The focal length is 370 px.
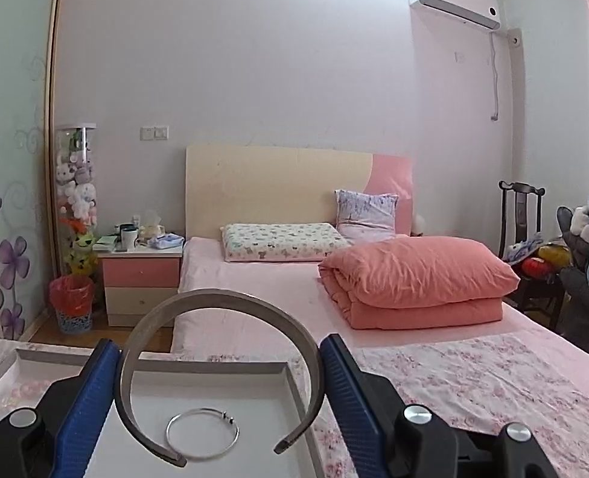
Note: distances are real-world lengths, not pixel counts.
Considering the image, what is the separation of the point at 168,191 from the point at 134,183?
0.220 meters

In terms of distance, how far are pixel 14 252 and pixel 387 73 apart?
2.520 meters

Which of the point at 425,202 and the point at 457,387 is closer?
the point at 457,387

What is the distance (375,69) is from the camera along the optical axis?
229.4 cm

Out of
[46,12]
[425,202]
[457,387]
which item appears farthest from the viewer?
[425,202]

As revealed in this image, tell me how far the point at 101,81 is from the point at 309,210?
4.972 feet

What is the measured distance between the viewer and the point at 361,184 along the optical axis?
2342 millimetres

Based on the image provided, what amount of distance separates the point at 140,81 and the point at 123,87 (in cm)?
11.2

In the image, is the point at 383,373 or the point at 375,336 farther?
the point at 375,336

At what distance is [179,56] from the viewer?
1991mm

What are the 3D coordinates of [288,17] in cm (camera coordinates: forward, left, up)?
(209.1, -2.1, 141.6)

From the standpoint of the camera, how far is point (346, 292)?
1.402 m

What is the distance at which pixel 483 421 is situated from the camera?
1.106ft

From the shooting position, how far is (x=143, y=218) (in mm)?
2128

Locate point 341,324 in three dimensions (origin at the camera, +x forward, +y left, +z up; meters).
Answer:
(1.251, -0.166, -0.290)

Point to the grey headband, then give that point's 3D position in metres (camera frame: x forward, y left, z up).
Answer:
[222,301], at (0.130, 0.025, -0.022)

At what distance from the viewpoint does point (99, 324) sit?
1.861 metres

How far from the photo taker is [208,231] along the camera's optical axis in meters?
2.165
